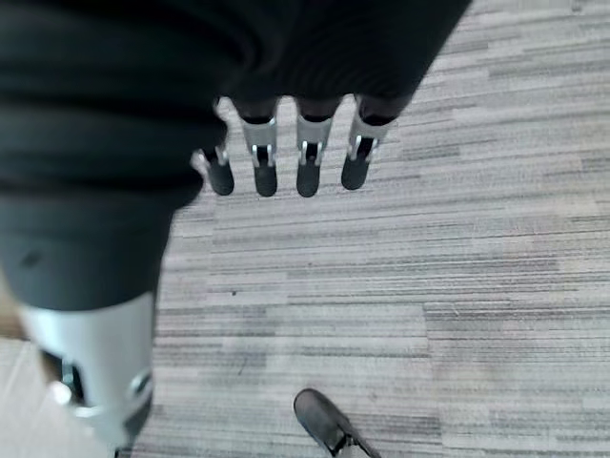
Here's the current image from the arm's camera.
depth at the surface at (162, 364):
26 inches
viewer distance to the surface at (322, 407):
21 inches
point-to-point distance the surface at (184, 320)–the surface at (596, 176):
36 inches
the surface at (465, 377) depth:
21 inches
